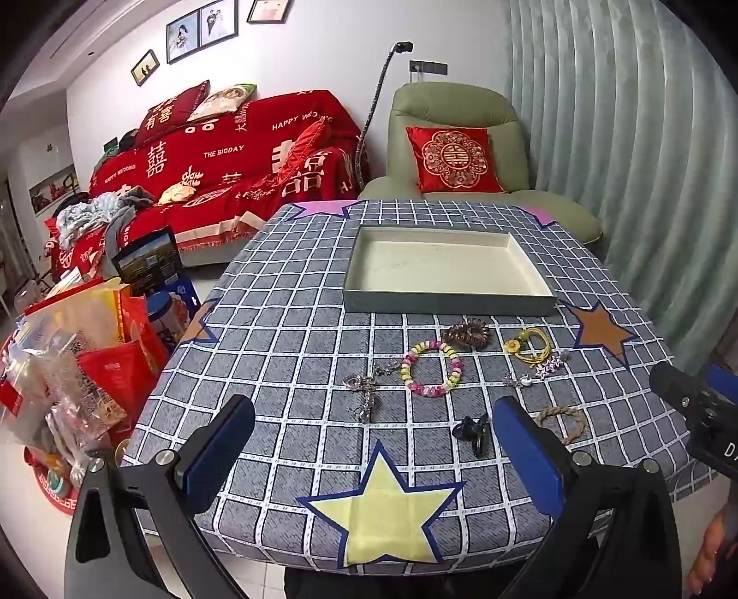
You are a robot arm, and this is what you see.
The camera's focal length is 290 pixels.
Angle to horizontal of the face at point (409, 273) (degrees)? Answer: 1°.
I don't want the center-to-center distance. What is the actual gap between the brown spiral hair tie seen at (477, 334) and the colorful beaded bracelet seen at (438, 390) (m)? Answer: 0.011 metres.
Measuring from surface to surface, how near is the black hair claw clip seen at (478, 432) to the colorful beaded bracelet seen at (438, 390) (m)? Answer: 0.040 metres.
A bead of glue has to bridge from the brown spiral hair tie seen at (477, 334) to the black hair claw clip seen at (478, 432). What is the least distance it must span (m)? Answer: 0.093 metres.
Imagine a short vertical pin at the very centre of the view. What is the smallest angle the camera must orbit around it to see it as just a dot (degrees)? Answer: 53°.
